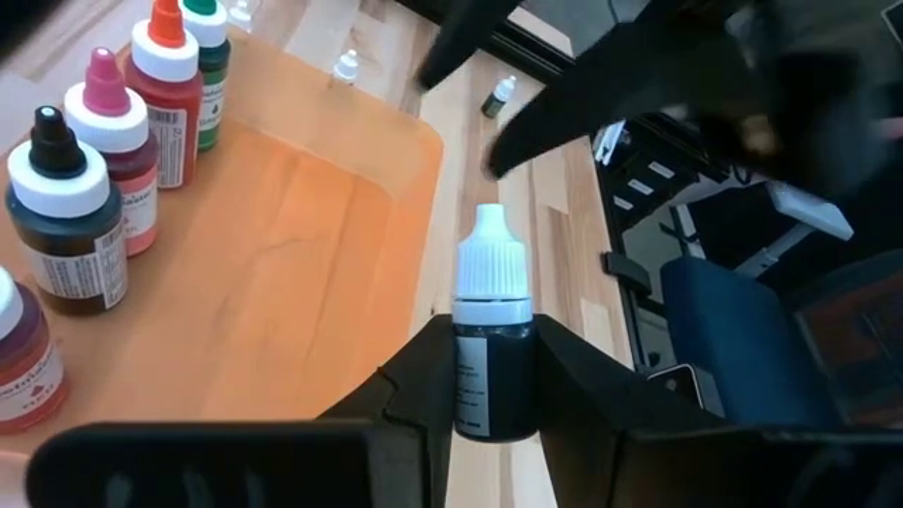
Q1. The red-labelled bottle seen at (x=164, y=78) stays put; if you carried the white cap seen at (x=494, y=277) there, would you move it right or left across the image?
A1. Left.

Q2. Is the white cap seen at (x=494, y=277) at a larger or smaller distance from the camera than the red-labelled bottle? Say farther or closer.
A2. Closer.

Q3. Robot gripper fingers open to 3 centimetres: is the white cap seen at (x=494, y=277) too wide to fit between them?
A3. No.

